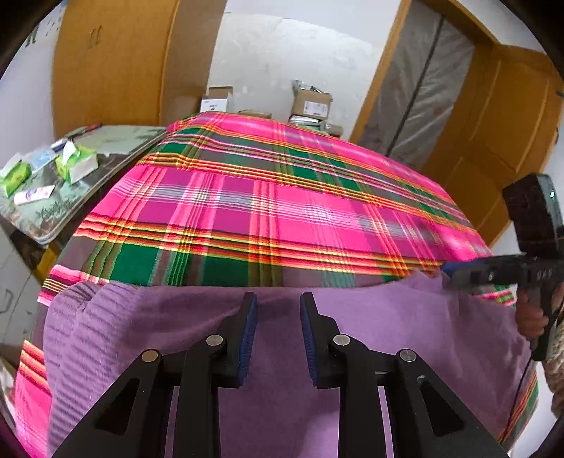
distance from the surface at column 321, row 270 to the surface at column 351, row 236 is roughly 7.0 cm
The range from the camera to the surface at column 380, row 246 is 24.2 cm.
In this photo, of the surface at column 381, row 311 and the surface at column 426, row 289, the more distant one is the surface at column 426, row 289.
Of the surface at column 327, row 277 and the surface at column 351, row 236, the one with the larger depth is the surface at column 351, row 236.
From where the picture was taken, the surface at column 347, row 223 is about 25.7 cm away.
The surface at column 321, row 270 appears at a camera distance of 19.4 cm.
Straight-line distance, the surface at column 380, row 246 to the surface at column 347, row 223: 4.9 cm.
